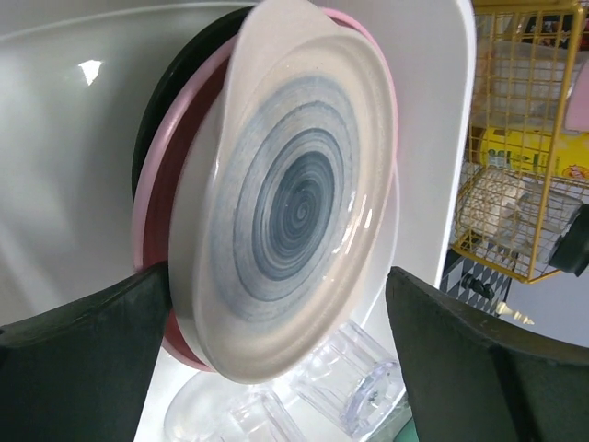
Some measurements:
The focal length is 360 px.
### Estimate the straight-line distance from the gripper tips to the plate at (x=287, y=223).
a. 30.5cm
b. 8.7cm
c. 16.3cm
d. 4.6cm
d.

